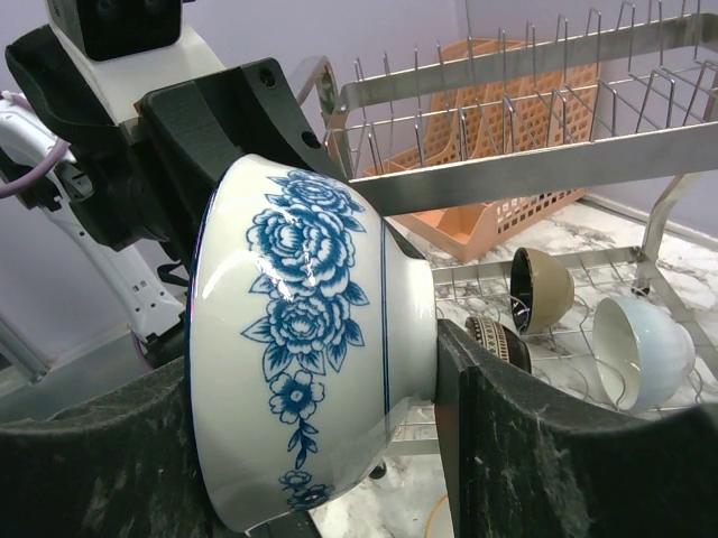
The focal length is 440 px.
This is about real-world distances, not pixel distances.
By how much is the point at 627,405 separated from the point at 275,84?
1.535 ft

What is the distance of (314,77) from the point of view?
35.7cm

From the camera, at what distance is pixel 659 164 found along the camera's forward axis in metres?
0.263

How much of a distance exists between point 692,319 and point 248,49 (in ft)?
2.542

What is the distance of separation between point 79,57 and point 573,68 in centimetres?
75.6

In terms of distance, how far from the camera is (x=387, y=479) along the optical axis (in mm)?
504

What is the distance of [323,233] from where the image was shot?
112 mm

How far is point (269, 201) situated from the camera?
113 millimetres

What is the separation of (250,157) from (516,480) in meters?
0.108

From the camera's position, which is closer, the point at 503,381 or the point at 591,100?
the point at 503,381

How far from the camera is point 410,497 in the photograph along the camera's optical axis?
1.584 feet

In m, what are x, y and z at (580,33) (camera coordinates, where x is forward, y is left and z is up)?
(0.749, -0.376, 0.409)

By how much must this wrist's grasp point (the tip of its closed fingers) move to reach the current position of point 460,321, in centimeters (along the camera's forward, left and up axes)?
(52.5, -15.8, -5.8)

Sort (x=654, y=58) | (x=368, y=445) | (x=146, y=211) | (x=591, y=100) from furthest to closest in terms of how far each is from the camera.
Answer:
(x=591, y=100) → (x=654, y=58) → (x=146, y=211) → (x=368, y=445)

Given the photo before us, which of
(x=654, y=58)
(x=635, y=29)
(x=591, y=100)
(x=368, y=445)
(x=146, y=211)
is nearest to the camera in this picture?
(x=368, y=445)

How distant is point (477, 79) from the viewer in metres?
0.474

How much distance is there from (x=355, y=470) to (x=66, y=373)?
2.773 ft

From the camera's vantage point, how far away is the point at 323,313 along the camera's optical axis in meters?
0.103

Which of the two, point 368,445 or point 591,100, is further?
point 591,100

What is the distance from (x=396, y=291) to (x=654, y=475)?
80mm

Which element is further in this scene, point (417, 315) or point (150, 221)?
point (150, 221)

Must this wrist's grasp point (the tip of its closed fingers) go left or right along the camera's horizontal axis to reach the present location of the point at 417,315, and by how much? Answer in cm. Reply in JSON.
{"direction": "right", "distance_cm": 2.2}

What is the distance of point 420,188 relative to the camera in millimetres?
284

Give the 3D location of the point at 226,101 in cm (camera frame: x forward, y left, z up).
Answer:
(18.6, 5.7, 7.2)

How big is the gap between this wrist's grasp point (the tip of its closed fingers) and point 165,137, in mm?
95

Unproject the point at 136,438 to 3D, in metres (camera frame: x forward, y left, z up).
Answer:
(0.067, 0.035, -0.026)

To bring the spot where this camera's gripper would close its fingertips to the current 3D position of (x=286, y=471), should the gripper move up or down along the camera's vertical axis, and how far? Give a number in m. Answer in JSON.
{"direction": "down", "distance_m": 0.028}
